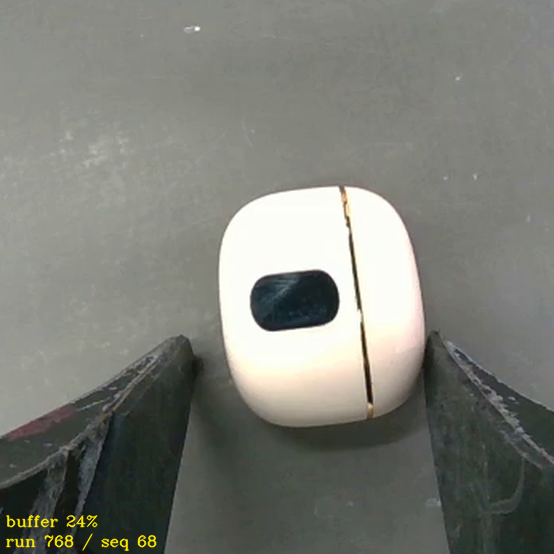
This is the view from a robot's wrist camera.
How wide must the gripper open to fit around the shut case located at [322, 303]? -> 1.7 inches.
